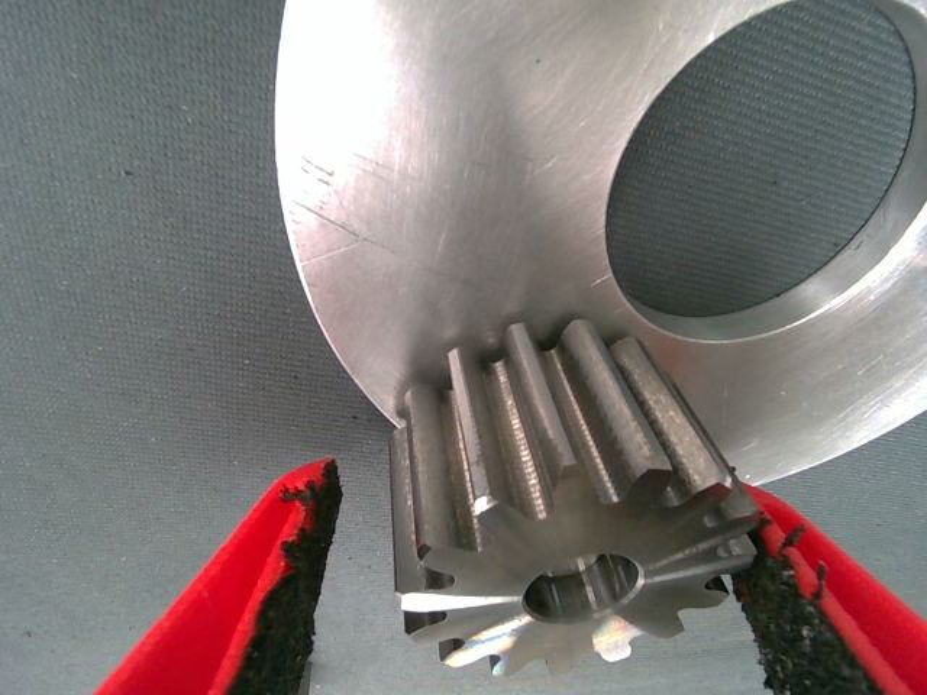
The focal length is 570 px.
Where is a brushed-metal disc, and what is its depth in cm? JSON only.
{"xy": [455, 133], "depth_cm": 7.0}
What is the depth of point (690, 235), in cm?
9.1
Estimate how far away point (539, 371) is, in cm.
8.3
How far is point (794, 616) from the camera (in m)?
0.071
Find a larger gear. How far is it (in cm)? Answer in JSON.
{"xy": [571, 513], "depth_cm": 6.8}
